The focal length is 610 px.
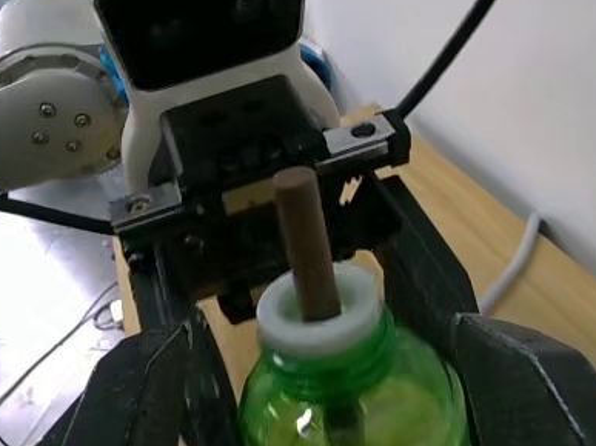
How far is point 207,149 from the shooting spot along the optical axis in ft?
0.486

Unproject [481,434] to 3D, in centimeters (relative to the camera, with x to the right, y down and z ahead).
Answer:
(3.1, 3.6, 10.0)

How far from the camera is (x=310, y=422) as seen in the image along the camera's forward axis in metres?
0.098

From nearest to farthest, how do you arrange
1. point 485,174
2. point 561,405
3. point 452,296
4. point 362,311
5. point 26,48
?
point 561,405 → point 362,311 → point 452,296 → point 26,48 → point 485,174

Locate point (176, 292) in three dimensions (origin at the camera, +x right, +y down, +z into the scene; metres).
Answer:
(-0.030, 0.017, 0.144)

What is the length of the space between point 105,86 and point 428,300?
0.138m

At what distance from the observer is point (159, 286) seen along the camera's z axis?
14.3 cm

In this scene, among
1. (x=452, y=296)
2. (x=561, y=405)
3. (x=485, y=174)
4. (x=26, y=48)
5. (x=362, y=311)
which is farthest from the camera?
(x=485, y=174)

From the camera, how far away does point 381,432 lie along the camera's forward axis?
0.095 m

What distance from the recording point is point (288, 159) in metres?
0.144

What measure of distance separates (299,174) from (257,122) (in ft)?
0.220

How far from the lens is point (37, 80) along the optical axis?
0.203m

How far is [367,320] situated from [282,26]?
80 millimetres

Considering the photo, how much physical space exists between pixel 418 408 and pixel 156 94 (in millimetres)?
104

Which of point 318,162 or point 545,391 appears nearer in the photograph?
point 545,391

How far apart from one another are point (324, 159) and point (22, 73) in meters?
0.123

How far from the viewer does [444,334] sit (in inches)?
5.00

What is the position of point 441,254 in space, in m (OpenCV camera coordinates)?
(0.034, 0.008, 0.143)

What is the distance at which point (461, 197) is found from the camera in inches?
18.41

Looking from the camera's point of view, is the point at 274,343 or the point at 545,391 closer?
the point at 545,391

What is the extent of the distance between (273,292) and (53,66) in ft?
0.478

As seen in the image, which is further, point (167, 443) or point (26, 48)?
point (26, 48)

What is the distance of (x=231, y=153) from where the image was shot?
0.481ft
